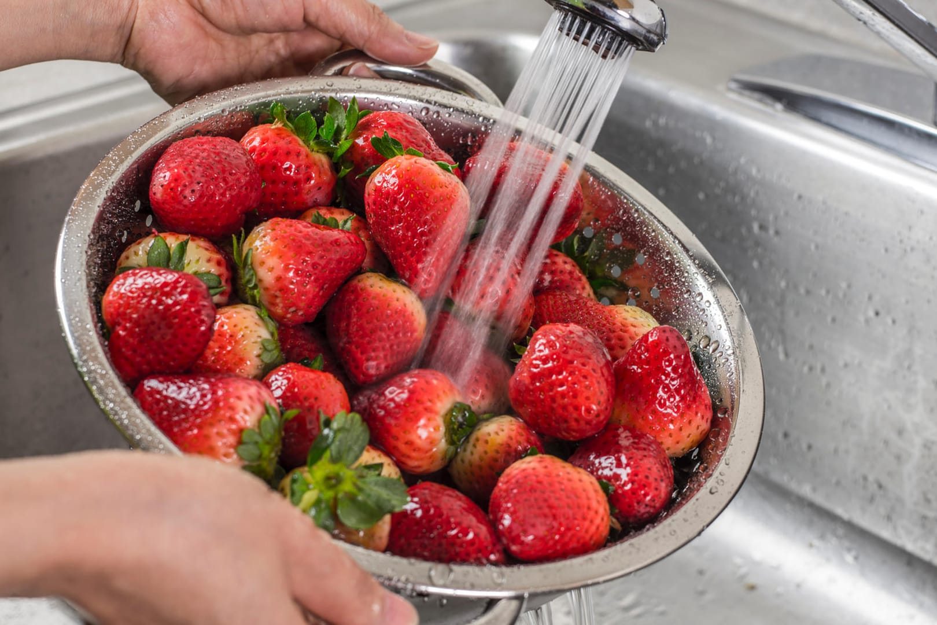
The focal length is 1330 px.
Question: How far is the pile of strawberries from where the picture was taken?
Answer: Somewhere near 0.48 m.

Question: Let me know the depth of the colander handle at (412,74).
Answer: 0.62 m, roughly.

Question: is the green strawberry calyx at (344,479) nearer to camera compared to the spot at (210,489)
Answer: no

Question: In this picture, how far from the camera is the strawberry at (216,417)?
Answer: Around 0.43 m.

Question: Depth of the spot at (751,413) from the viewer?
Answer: Roughly 0.48 m from the viewpoint.

